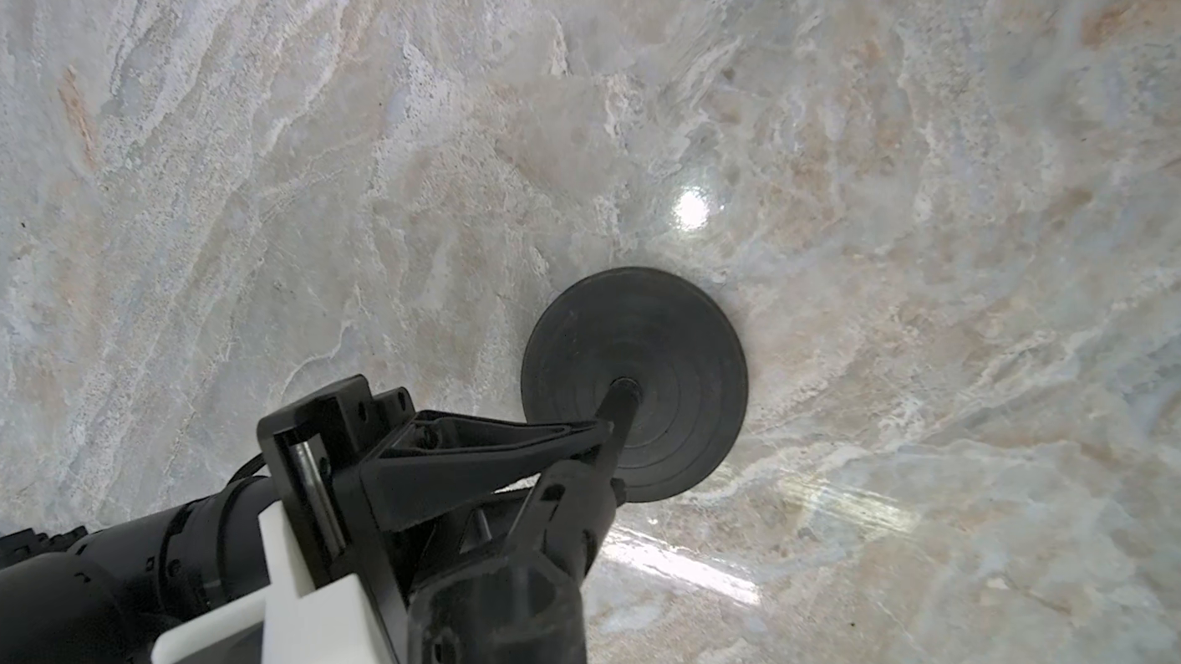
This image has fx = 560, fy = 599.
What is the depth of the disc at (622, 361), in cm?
27.8
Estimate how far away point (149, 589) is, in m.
0.179
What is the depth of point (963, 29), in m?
0.234
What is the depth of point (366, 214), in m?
0.324
